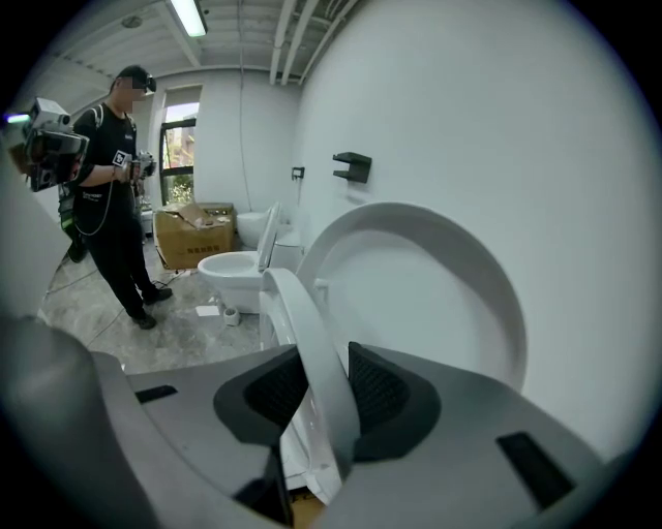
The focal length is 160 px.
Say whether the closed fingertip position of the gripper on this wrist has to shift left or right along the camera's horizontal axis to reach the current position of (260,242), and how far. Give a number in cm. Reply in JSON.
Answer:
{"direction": "left", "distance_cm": 52.6}

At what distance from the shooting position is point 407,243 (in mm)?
141

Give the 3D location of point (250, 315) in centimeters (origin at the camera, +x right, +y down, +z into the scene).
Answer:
(-61.9, 38.5, 110.2)

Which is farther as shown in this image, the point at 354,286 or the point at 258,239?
the point at 258,239

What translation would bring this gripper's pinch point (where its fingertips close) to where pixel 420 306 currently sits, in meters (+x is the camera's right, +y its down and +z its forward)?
(0.090, -0.016, 0.024)

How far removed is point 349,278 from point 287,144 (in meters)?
2.549

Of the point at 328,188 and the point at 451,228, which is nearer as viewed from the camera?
the point at 451,228

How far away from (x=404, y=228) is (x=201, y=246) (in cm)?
185.7

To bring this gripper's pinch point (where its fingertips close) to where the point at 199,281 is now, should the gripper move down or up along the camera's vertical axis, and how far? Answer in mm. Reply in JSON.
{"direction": "down", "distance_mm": 96}

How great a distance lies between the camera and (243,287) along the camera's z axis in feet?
3.202

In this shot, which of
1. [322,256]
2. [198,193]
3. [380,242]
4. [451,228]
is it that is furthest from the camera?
[198,193]

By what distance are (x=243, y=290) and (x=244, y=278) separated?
0.158 meters

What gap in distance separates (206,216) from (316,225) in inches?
57.60

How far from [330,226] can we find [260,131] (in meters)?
2.592

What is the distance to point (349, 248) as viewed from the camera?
0.724ft

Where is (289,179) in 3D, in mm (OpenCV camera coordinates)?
(-635, -1324, 2156)

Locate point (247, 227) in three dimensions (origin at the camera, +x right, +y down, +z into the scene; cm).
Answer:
(-108.7, -50.2, 187.3)

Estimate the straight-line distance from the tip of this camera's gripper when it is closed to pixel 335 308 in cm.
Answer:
15.4

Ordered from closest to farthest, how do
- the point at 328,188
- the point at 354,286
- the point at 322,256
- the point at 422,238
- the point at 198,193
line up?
the point at 422,238
the point at 354,286
the point at 322,256
the point at 328,188
the point at 198,193

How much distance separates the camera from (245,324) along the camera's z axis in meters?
1.016

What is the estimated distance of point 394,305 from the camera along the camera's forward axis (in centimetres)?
16.0

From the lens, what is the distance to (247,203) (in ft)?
7.098

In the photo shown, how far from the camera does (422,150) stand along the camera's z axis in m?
0.304

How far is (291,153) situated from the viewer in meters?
1.979

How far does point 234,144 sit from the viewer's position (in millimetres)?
1678

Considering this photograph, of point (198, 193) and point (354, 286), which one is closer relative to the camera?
point (354, 286)

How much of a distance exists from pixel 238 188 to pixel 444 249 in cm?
268.5
